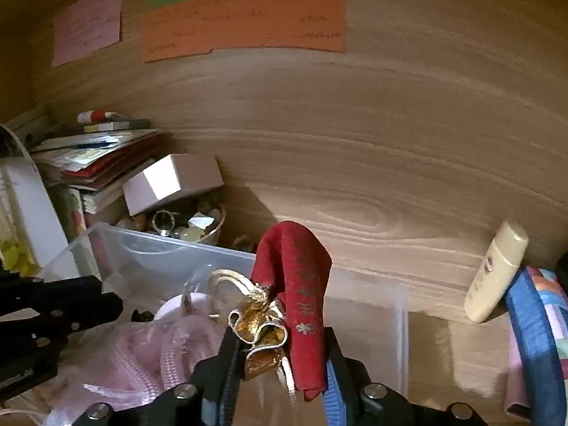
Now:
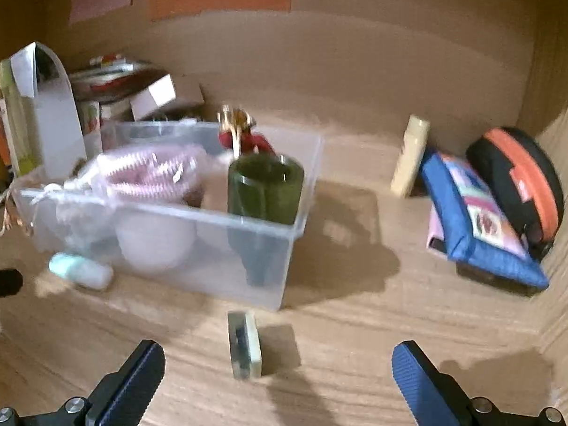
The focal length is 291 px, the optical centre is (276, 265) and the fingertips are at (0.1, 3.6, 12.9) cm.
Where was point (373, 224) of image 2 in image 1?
[446, 373]
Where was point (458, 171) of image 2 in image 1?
[553, 309]
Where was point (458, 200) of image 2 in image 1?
[556, 372]
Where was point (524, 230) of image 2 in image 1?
out of view
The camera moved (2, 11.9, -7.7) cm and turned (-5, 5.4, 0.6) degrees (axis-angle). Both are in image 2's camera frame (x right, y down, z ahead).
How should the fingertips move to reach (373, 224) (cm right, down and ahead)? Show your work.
In image 1: (446, 373)
Lens distortion: too large to triangulate
Estimated depth ≈ 28.8 cm
Right of the camera ≈ 10.1 cm
Down from the camera ≈ -4.3 cm
Offset = (right, down, depth) - fingertips = (10.1, -4.3, 28.8) - (0.1, 3.6, 12.9) = (10.0, -7.9, 15.9) cm
Between the fingers? no
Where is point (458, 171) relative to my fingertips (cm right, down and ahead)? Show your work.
In image 1: (553, 309)
Lens distortion: too large to triangulate
Estimated depth ≈ 25.2 cm
Right of the camera ≈ 19.2 cm
Down from the camera ≈ -10.0 cm
Offset = (right, down, depth) - fingertips = (19.2, -10.0, 25.2) - (0.1, 3.6, 12.9) = (19.1, -13.6, 12.3) cm
Between the fingers? no
